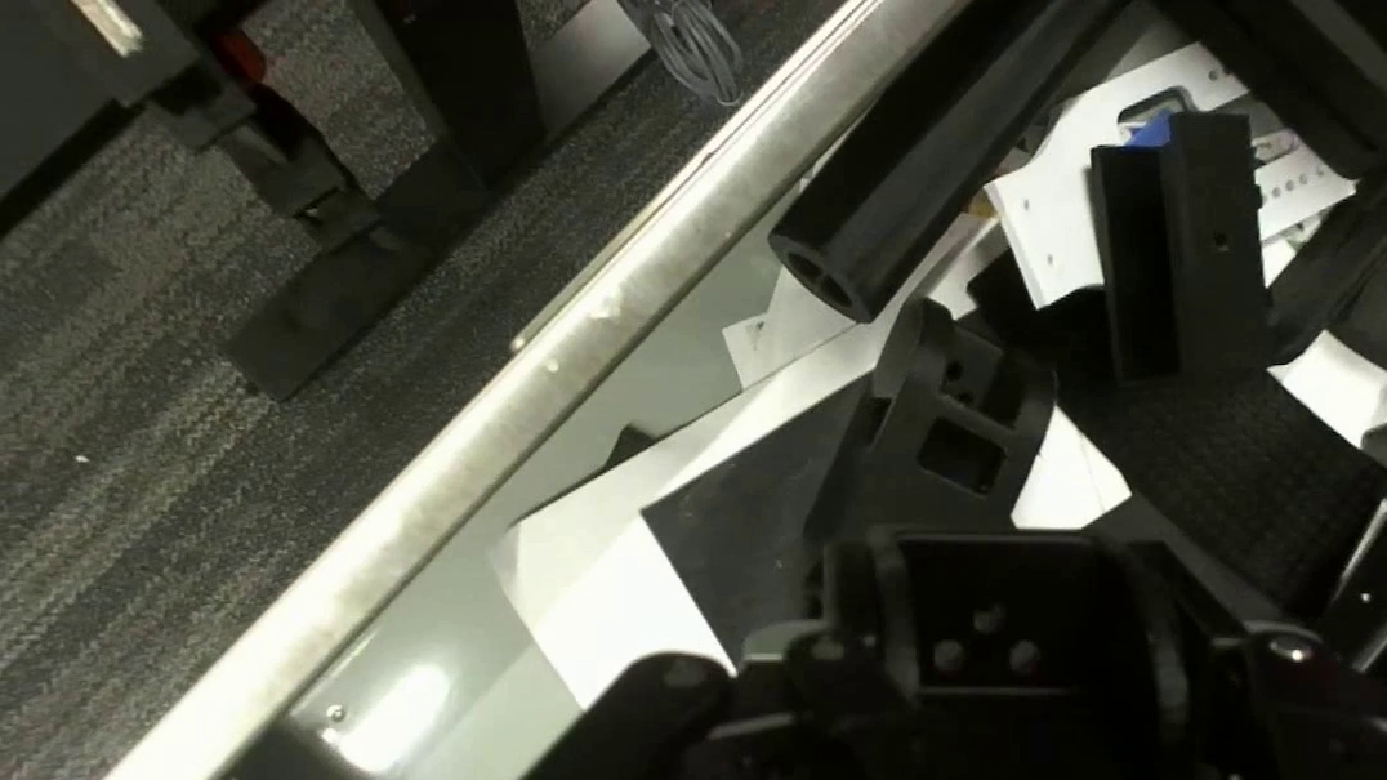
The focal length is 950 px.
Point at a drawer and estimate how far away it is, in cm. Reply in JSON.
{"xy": [423, 500], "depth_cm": 20.8}
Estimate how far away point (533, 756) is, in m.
0.290
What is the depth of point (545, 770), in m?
0.100
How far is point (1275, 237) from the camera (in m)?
0.333
